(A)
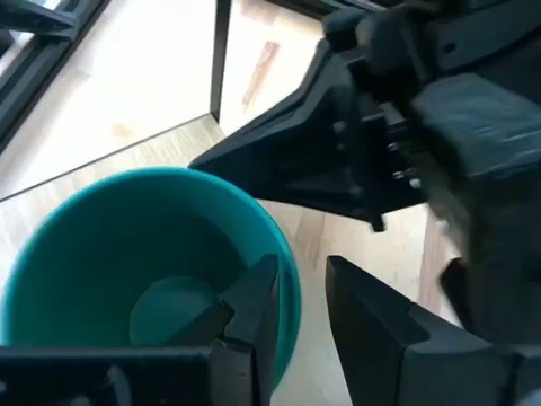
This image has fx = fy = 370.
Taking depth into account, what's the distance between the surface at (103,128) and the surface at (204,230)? It's about 18.6 cm.
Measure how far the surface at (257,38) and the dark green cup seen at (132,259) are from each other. Around 27.0 cm.
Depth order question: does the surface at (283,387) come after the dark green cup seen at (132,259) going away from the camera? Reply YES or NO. YES
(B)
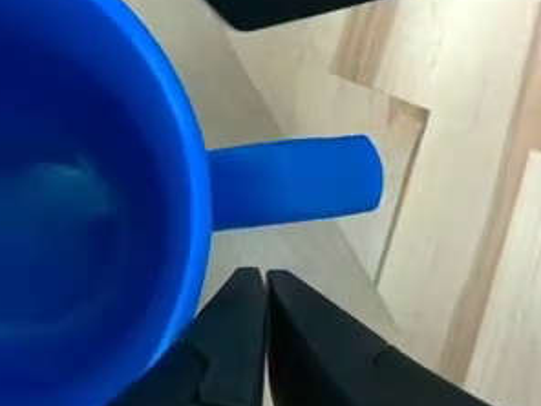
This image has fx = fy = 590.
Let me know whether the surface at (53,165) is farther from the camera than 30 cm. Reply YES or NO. NO
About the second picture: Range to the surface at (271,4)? Close to 8.2 cm.
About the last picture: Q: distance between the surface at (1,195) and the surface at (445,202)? 16.4 cm or so.
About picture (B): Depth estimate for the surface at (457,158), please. It's 24.2 cm away.
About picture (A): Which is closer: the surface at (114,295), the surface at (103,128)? The surface at (114,295) is nearer the lens.
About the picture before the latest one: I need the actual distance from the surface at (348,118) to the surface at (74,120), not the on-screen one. I get 23.0 cm.
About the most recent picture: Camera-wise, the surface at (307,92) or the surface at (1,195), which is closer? I'd say the surface at (1,195).
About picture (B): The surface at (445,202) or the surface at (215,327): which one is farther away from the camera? My answer is the surface at (445,202).
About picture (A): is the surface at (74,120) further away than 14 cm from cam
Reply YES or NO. YES
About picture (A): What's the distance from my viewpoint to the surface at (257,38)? Depth: 33.6 cm.
